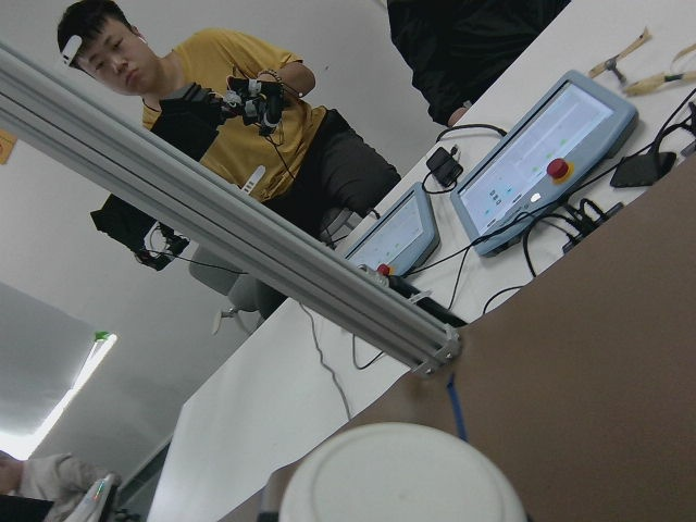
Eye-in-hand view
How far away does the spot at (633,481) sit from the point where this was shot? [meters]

0.374 m from the camera.

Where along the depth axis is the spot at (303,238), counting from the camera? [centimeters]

About 50.9 cm from the camera.

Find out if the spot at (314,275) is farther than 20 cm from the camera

yes

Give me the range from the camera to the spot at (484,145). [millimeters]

Its depth is about 1012 mm.

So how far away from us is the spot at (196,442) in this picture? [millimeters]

The camera is 1448 mm from the spot at (196,442).

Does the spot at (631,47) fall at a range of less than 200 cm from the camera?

yes

